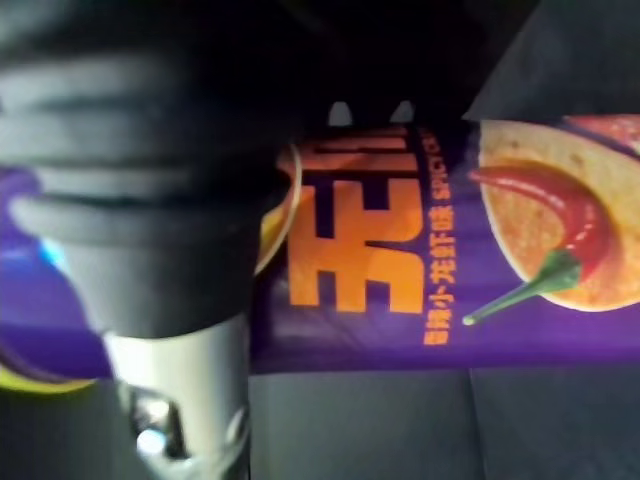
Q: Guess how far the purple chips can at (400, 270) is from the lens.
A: About 7.6 cm
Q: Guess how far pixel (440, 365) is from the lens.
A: About 8.3 cm
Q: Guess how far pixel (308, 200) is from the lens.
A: About 7.8 cm
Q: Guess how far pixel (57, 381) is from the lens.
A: About 9.3 cm
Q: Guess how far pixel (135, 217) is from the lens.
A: About 5.1 cm
